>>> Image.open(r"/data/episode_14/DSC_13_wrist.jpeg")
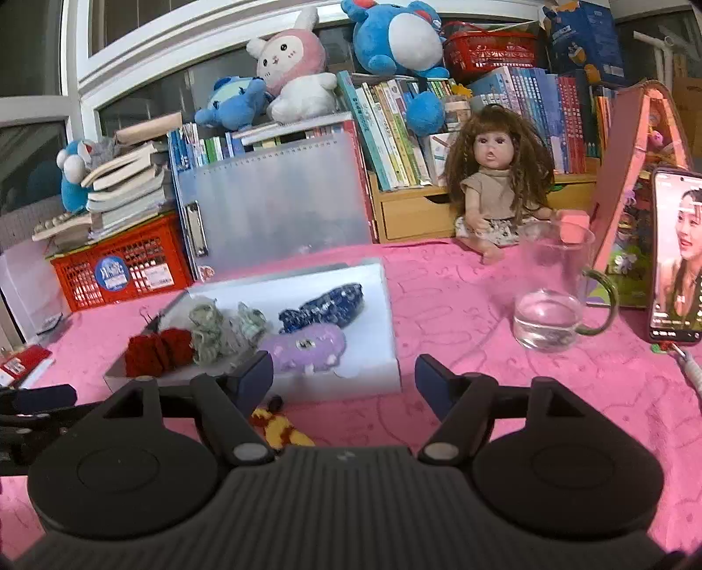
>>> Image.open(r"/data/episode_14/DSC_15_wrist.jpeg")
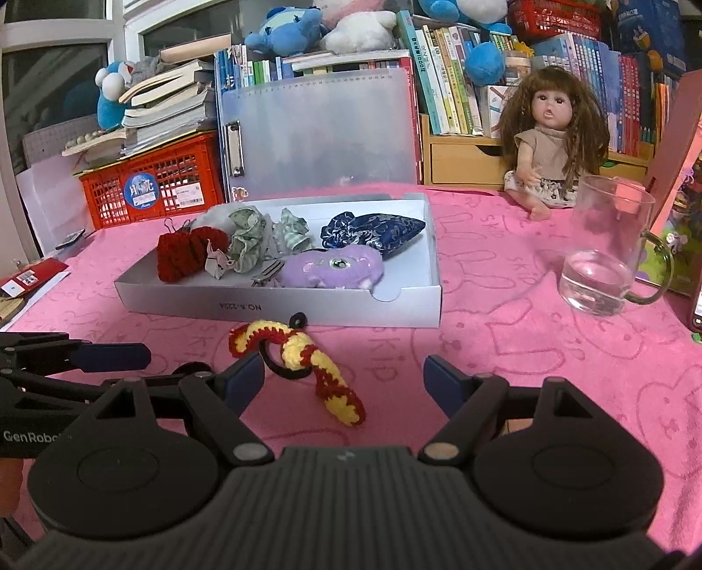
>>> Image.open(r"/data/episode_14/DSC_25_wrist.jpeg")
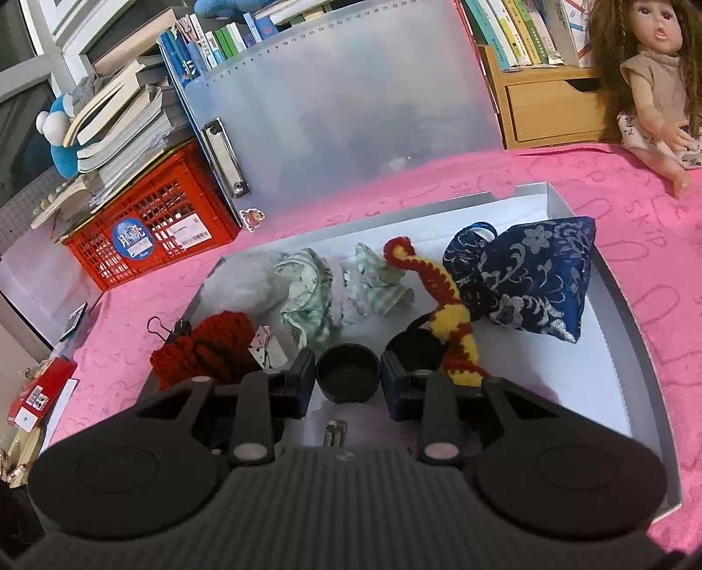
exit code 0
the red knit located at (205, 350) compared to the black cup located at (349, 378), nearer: The black cup
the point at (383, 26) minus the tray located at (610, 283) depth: 14 cm
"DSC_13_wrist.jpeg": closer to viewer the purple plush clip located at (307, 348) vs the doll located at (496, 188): The purple plush clip
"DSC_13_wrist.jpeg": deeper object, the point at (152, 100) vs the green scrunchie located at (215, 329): The point at (152, 100)
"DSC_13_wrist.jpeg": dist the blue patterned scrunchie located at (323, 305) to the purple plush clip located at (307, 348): 6 cm
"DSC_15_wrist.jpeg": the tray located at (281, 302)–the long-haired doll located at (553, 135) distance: 46 cm
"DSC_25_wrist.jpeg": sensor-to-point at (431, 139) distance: 33 cm
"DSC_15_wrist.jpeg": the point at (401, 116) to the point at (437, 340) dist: 41 cm
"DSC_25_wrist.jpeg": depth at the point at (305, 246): 28 cm
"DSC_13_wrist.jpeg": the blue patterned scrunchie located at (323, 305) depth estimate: 31 cm
